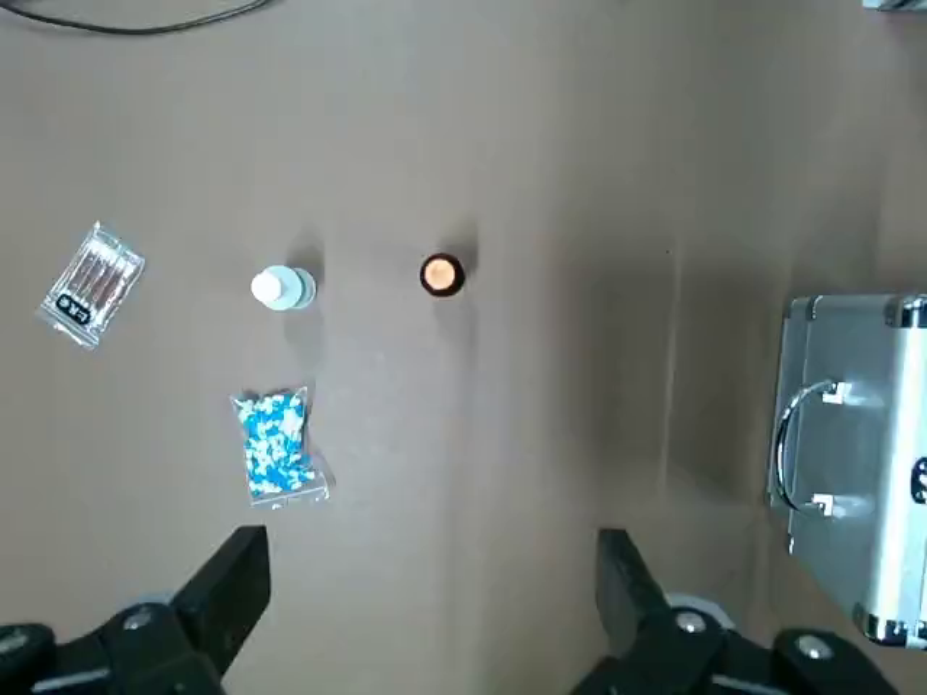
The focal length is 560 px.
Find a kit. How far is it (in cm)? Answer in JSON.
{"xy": [853, 491], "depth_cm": 43.9}
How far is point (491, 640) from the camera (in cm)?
68.6
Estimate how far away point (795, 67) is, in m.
0.61
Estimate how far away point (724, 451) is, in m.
0.66
